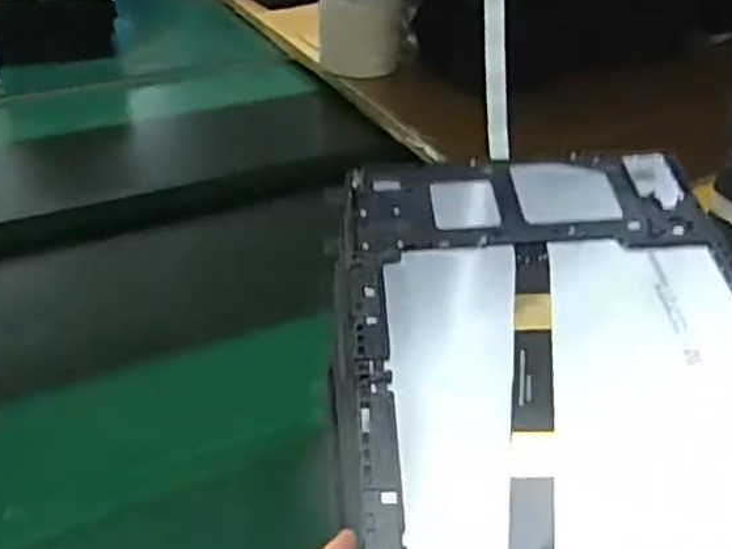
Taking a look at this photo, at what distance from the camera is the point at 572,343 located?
0.289 m

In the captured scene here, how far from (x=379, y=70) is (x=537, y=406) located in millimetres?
690

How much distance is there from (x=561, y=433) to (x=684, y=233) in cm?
11.5

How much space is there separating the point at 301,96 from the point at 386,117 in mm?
194

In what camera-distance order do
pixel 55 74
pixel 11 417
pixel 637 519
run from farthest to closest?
1. pixel 55 74
2. pixel 11 417
3. pixel 637 519

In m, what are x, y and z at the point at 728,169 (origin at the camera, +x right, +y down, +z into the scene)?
(0.221, -0.065, 0.485)

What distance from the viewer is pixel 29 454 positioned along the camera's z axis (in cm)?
47.4

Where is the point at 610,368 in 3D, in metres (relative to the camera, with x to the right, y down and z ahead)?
(0.086, 0.033, 0.282)

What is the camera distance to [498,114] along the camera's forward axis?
0.409 metres

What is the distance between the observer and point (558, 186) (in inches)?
13.99

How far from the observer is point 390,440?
262mm

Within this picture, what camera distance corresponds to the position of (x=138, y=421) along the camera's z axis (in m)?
0.500

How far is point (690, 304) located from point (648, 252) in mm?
30

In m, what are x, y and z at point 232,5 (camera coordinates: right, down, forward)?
(-0.205, -0.411, 1.154)

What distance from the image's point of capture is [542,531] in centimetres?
24.0

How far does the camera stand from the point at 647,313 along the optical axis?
299 millimetres

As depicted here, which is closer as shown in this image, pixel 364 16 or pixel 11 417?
pixel 11 417

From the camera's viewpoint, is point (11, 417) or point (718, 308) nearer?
point (718, 308)

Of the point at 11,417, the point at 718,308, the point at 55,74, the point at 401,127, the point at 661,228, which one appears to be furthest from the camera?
the point at 55,74

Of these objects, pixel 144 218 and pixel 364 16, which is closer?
pixel 144 218

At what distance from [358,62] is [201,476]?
0.553m

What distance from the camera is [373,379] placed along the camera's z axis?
0.280 m

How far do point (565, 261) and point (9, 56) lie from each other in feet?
2.878
